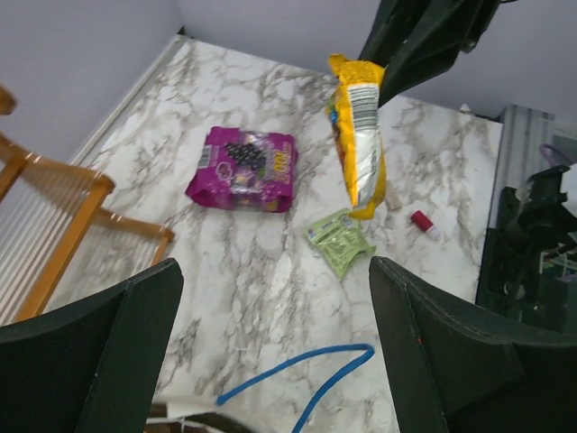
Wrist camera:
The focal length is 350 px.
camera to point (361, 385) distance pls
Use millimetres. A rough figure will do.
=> 481
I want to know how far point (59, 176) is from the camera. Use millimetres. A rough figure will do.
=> 445
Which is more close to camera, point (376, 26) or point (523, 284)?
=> point (376, 26)
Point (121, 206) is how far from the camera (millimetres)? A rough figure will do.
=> 608
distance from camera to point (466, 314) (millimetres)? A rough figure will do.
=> 85
